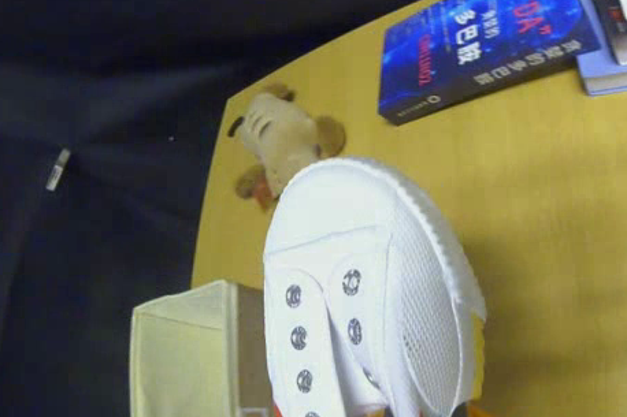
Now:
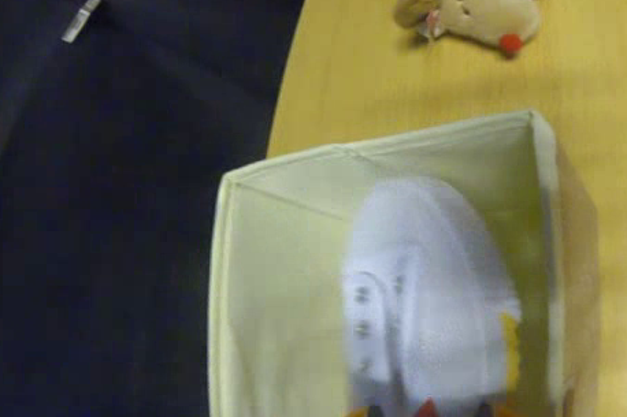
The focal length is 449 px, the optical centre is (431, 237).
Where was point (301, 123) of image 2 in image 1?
[209, 264]
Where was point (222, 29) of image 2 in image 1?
[170, 174]
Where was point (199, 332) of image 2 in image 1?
out of view
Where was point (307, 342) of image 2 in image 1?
[196, 406]
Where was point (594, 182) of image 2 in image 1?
hidden
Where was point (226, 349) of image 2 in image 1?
[143, 405]
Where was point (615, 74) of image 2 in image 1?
hidden
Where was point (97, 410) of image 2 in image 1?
out of view
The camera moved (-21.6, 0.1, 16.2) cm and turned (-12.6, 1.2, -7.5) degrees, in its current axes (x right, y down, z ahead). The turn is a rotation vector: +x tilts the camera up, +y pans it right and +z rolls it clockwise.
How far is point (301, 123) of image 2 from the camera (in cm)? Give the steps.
Same point in image 1: (209, 264)
Lens distortion: too large to triangulate
Depth ≈ 48.8 cm
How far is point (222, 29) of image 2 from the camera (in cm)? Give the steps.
Same point in image 1: (170, 174)
Lens distortion: too large to triangulate
Depth ≈ 74.2 cm
